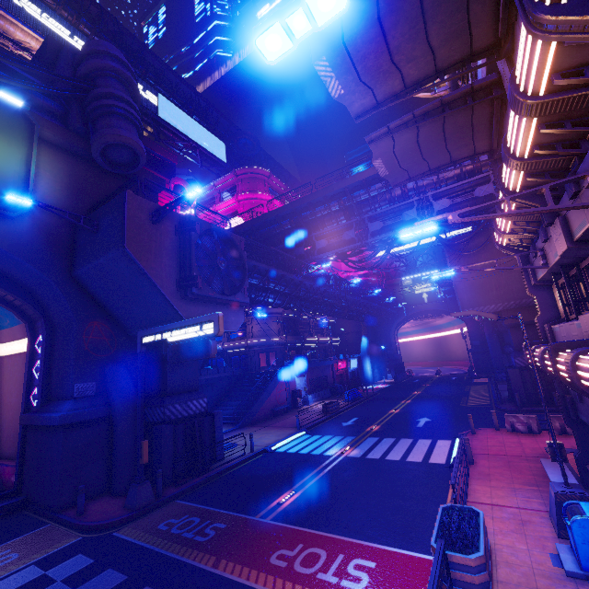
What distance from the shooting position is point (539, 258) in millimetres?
9734

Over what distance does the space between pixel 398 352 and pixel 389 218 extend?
41898 millimetres

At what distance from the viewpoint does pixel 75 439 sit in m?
13.5

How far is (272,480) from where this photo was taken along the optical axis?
1379 centimetres

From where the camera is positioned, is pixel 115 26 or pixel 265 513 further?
pixel 115 26

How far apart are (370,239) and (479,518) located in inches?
771

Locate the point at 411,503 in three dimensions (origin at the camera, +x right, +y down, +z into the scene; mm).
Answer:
(4143, 7393, 10398)

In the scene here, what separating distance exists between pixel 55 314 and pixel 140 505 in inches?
411

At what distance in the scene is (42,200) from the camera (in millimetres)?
14695

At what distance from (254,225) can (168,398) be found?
18.3 metres

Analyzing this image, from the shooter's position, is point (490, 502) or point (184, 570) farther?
point (490, 502)

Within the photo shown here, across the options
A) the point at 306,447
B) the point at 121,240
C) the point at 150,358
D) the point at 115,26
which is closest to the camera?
the point at 121,240

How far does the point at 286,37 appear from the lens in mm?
2271

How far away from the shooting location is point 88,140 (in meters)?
17.0

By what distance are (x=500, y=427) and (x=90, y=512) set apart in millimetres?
22011

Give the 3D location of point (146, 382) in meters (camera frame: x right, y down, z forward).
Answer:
(-8.54, 5.08, 17.03)

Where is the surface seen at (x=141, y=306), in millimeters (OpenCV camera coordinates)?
(-7760, 629, 14914)

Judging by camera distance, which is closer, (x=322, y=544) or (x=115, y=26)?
(x=322, y=544)

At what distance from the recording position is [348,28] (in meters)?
6.98

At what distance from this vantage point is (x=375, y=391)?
4134cm

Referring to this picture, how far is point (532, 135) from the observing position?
5445mm

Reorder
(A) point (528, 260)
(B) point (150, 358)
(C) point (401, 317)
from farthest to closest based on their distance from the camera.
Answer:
(C) point (401, 317)
(B) point (150, 358)
(A) point (528, 260)

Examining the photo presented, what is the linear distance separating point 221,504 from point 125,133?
1837cm
